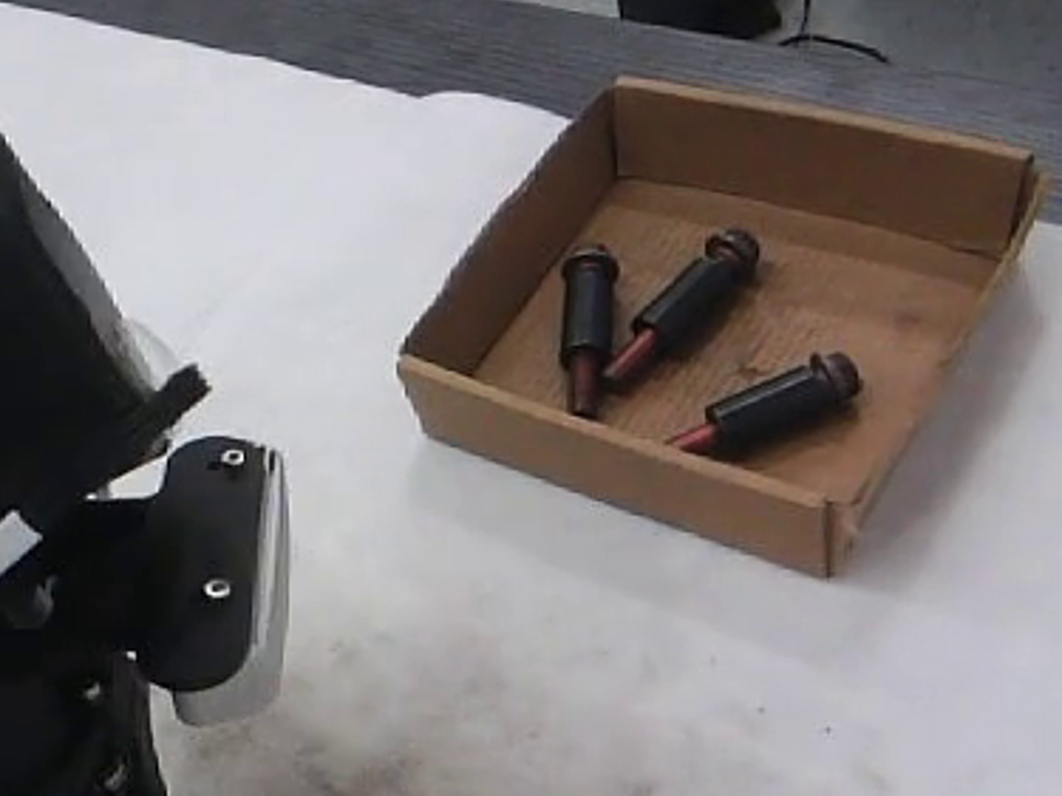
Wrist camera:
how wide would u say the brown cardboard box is 6.4 inches.
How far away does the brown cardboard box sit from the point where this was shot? 19.5 inches.
